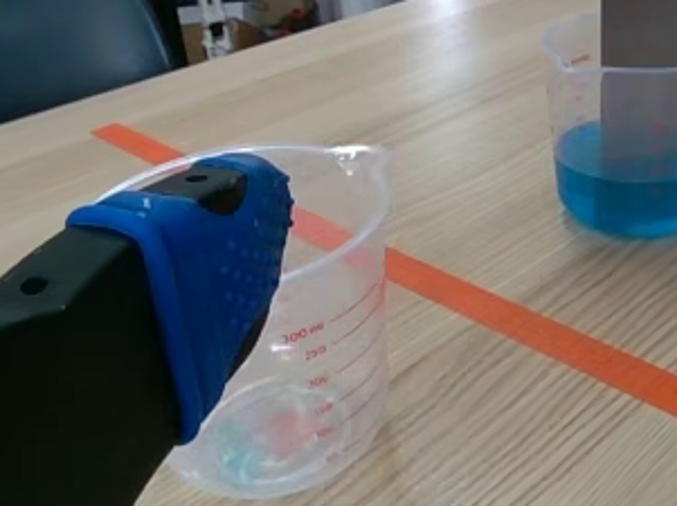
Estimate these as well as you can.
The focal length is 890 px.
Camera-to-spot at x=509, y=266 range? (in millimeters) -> 383 mm
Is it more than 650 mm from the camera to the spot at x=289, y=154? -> no
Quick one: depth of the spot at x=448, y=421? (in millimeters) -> 299 mm
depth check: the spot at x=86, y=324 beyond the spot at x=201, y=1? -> no
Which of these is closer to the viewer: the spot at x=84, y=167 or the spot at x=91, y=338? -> the spot at x=91, y=338
